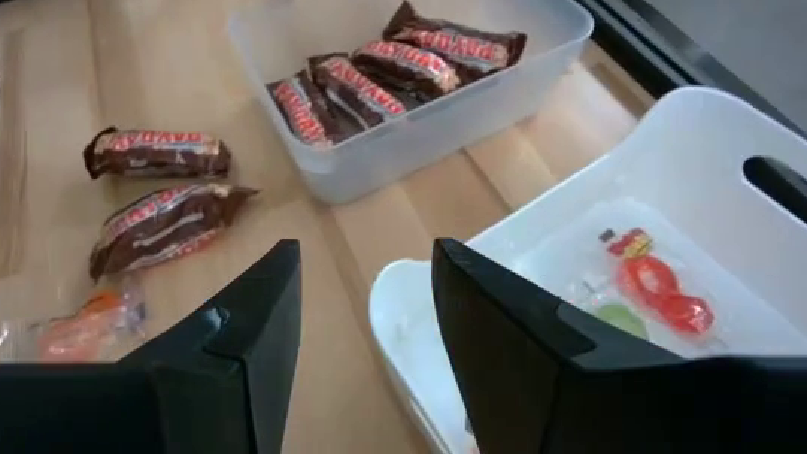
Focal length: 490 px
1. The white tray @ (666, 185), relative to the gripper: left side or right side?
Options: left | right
right
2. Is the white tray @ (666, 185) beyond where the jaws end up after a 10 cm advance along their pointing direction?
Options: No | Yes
Yes
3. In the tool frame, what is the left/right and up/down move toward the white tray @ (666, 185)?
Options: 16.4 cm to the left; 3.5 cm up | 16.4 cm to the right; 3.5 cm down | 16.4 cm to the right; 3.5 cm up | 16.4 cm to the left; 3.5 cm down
16.4 cm to the right; 3.5 cm down
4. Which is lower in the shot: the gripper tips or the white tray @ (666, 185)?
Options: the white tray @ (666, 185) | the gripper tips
the gripper tips
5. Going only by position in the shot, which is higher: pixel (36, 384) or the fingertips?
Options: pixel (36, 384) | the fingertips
the fingertips
